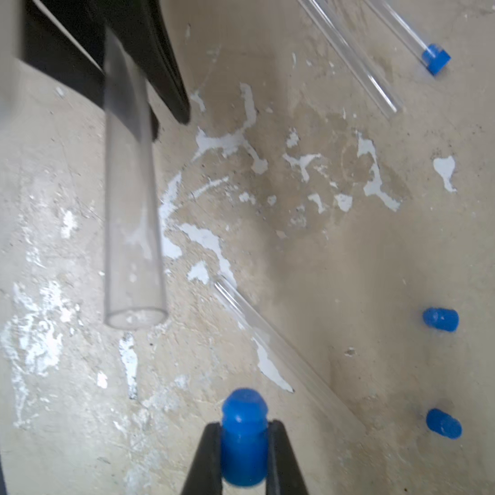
Would you mind estimating how wide the blue stopper is? Report lengths in m. -> 0.013
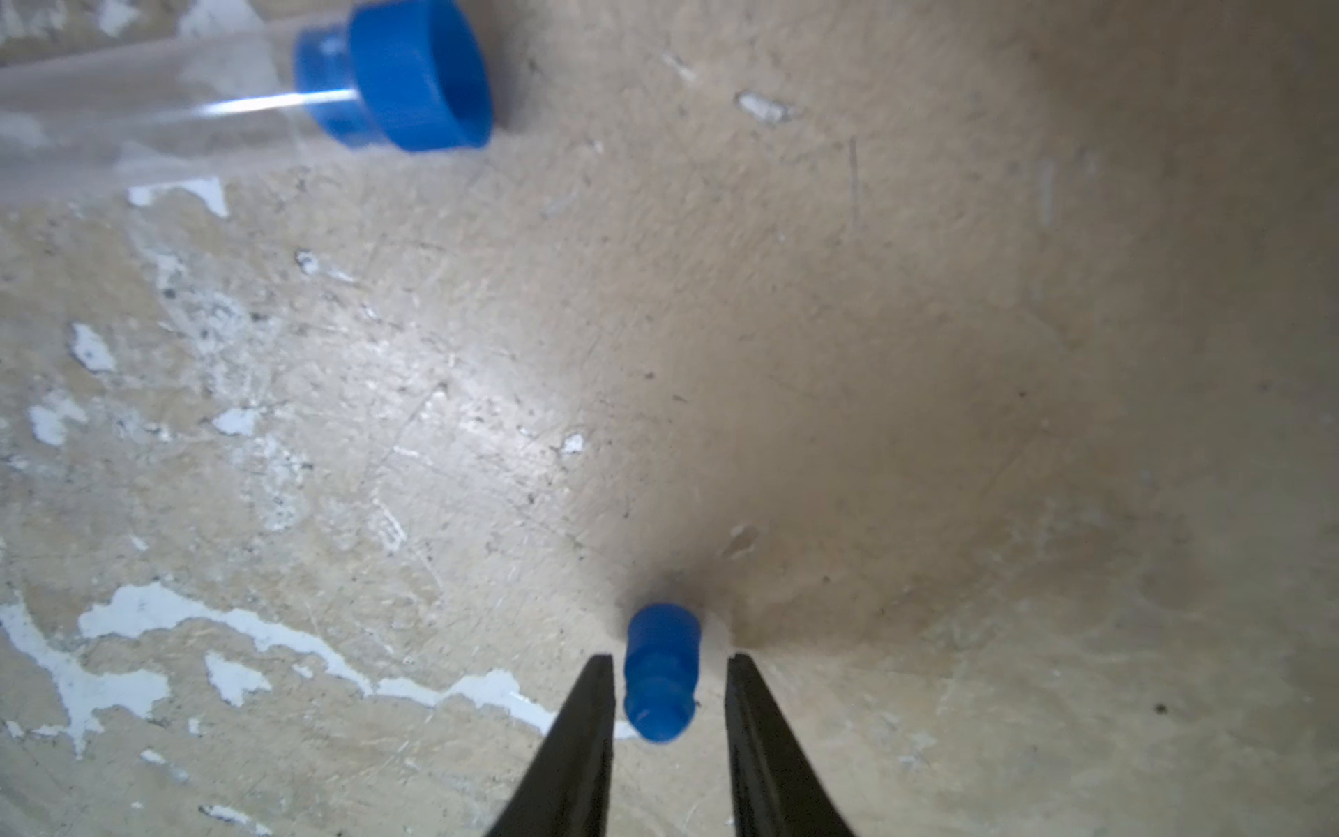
Would you mind estimating how wide the loose stopper is? Report lengths in m. -> 0.015
